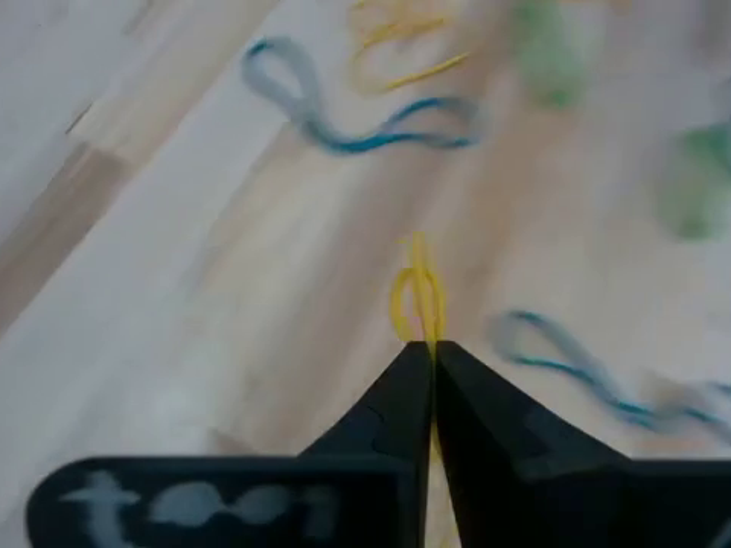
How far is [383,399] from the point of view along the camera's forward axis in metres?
0.076

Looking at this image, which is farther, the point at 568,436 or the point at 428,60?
the point at 428,60

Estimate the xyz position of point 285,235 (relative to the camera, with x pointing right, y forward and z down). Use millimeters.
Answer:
(-37, 236, -18)

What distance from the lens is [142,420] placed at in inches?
7.85

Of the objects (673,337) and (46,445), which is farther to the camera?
(673,337)

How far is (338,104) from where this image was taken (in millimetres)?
267

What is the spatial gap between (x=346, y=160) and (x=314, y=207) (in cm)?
3.2

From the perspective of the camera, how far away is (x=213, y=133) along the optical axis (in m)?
0.250

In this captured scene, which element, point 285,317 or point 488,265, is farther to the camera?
point 488,265

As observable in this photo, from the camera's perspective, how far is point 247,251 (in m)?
0.230

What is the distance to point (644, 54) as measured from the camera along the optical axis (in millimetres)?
316

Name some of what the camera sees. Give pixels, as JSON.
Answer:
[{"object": "yellow rubber band", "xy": [421, 294]}]

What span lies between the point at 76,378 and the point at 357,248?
0.424 feet

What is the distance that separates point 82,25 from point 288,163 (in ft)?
0.428

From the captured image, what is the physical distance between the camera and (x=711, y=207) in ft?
0.914

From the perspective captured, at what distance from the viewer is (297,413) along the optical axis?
208mm

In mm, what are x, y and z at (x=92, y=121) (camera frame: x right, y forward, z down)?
(-131, 243, -74)
